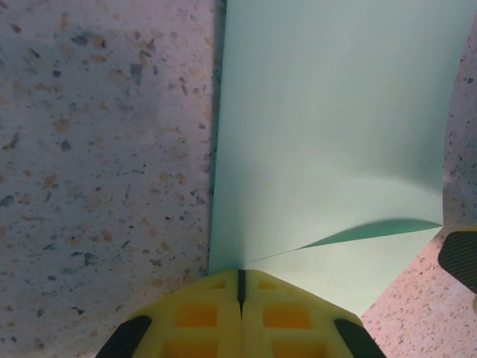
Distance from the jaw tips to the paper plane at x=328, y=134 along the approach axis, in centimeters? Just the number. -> 2.2
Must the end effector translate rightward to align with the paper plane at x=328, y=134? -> yes
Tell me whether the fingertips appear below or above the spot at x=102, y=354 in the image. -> above
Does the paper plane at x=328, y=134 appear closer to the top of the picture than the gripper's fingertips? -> yes
